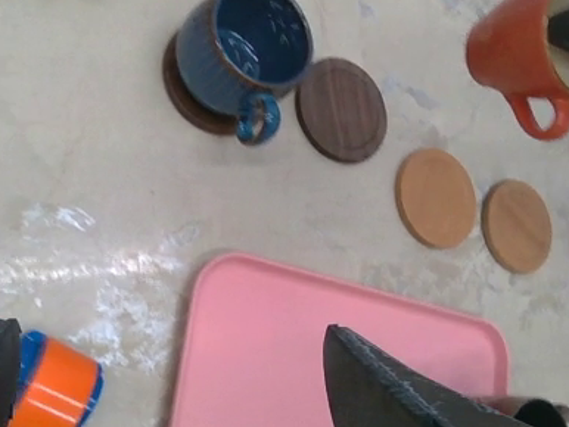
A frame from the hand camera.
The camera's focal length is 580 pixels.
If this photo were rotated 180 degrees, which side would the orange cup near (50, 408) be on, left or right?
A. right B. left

A

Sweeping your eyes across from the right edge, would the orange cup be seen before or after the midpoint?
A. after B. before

A

